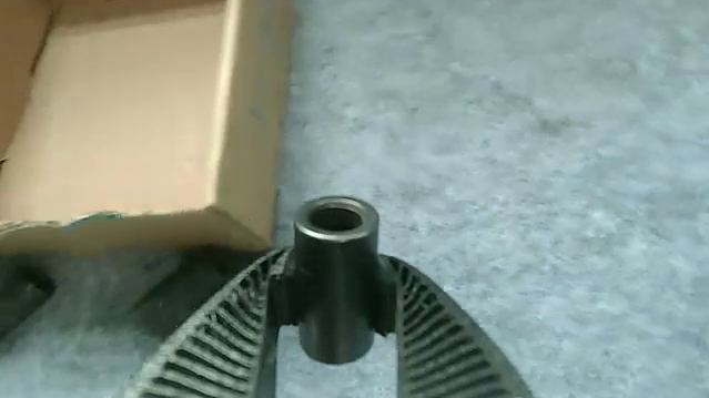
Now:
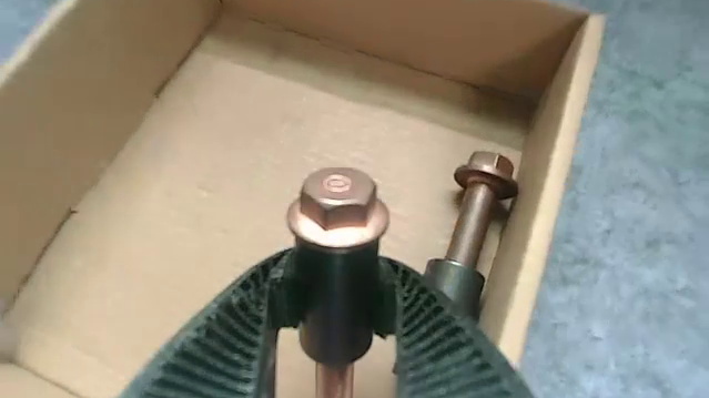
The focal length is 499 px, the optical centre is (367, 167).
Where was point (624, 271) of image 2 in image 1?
[352, 43]
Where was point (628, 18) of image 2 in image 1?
out of view
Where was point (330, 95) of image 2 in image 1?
[144, 28]
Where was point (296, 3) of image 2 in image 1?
out of view
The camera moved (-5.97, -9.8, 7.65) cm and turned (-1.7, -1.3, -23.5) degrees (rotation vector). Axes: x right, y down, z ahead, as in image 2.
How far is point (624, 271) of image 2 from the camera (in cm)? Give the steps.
In image 1: (352, 43)
Lens distortion: small
Without the rotation = (352, 43) rotated by (1.7, 1.3, 23.5) degrees = (417, 34)
Shift in y = 34 − 271 = -237 px
Pixels from centre = 34 − 167 = -133 px
Depth = (focal length × move down − pixels from centre × move ahead) / shift = (499 × (-9.8) − (-133) × 7.65) / (-237) = (-4890.2 − (-1017.45)) / (-237) = -3872.75 / (-237) = 16.3 cm
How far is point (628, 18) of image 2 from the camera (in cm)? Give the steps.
In image 1: out of view, so can't triangulate
Estimated depth ≈ 21.3 cm
